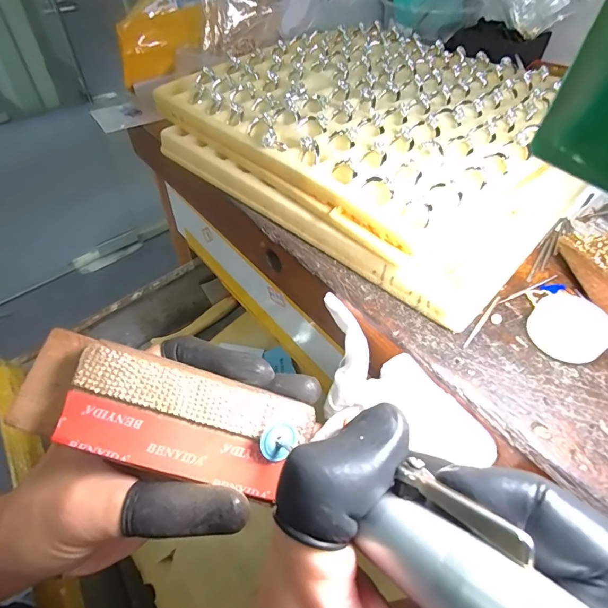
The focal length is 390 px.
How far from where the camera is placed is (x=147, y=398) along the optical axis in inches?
6.66

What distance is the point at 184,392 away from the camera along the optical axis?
6.79 inches

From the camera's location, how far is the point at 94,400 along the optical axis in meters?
0.165

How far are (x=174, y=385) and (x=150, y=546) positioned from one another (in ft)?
0.838

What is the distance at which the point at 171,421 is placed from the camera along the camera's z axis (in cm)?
16.9

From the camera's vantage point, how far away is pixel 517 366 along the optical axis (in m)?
0.177

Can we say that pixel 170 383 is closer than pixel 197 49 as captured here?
Yes

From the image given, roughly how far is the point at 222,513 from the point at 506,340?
0.149 metres

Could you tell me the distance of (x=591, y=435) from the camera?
15.5cm

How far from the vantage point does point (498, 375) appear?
0.173 m

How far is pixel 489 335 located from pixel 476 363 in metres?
0.019

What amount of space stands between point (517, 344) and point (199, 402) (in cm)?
15.0

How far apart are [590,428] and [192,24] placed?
42.4 centimetres

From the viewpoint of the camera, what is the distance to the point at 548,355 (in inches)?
7.14

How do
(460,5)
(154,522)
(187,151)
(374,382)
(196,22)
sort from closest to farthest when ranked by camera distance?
(154,522) < (374,382) < (187,151) < (196,22) < (460,5)

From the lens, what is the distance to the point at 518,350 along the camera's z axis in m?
0.183

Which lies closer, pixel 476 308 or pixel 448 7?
pixel 476 308

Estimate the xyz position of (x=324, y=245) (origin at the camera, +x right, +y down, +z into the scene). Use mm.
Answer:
(12, -34, 224)

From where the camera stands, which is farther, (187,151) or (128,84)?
(128,84)

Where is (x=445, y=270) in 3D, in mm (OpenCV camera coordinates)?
(72, -17, 197)

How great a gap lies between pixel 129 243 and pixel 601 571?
1.669 metres

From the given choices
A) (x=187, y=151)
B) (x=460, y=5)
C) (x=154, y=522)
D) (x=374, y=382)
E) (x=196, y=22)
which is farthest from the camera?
(x=460, y=5)

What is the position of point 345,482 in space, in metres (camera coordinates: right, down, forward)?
(0.011, 0.046, 0.100)
